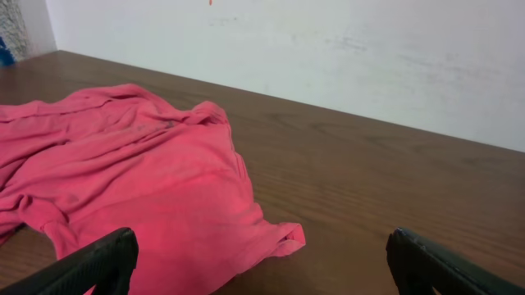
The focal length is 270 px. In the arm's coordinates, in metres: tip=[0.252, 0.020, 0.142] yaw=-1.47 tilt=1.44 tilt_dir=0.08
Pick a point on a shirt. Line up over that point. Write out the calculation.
Shirt: pixel (148, 171)
Spot straight below the gripper: below the picture
Gap right in the picture ≈ -0.120 m
Gap up in the picture ≈ 0.203 m
Picture right, in the arm's axes = (cos(yaw), sin(yaw)) = (cos(-1.47), sin(-1.47)) = (0.101, -0.995)
Picture up, in the arm's axes = (-sin(yaw), cos(yaw)) = (0.995, 0.101)
Move = gap right · picture right + gap up · picture up = -0.120 · (0.101, -0.995) + 0.203 · (0.995, 0.101) = (0.190, 0.140) m
New position = tip + move = (0.252, 0.020) + (0.190, 0.140) = (0.442, 0.160) m
Distance to move = √(0.190² + 0.140²) = 0.236 m
Lined up before the move (within 0.02 m)? 0.236 ≥ 0.02, so no
